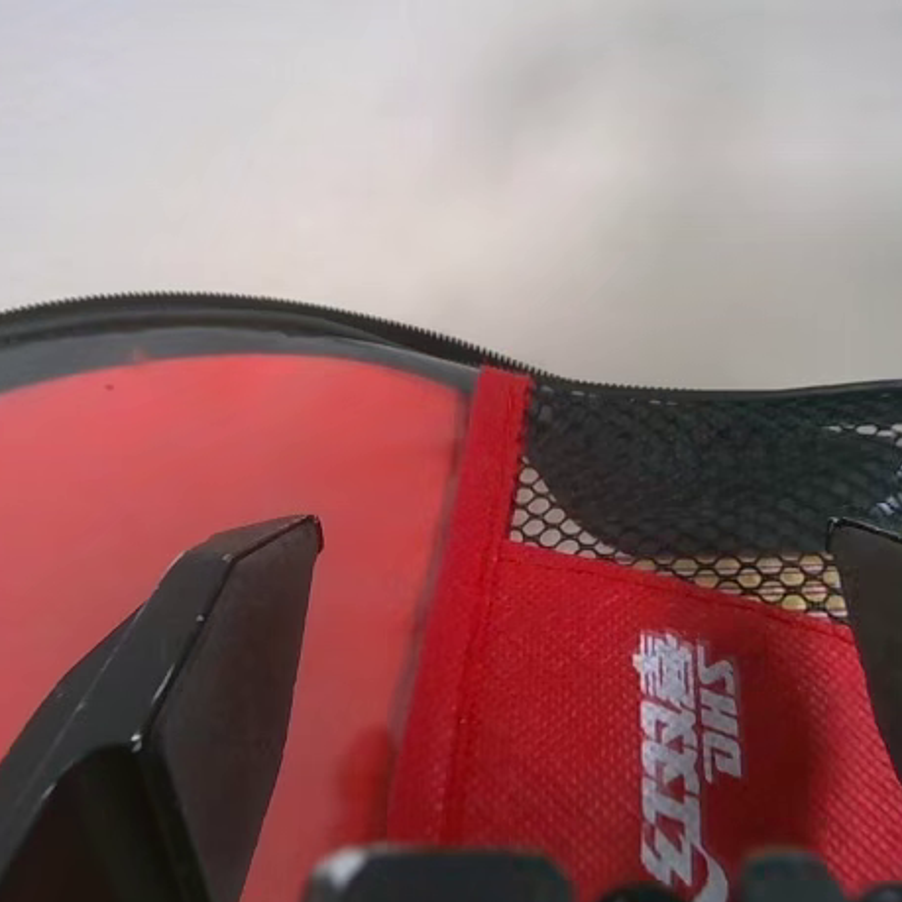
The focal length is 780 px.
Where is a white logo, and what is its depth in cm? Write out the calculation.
Pixel: (690, 692)
Edge pixels: (644, 776), (742, 772)
Apparent size = √((742 - 644)² + (776 - 772)²) = 98 px
Physical size ≈ 1.2 cm
Depth = focal length × physical size / apparent size = 780 × 1.2 / 98 = 9.6 cm
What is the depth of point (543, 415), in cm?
13.6
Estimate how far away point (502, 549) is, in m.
0.120
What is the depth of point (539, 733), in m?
0.101
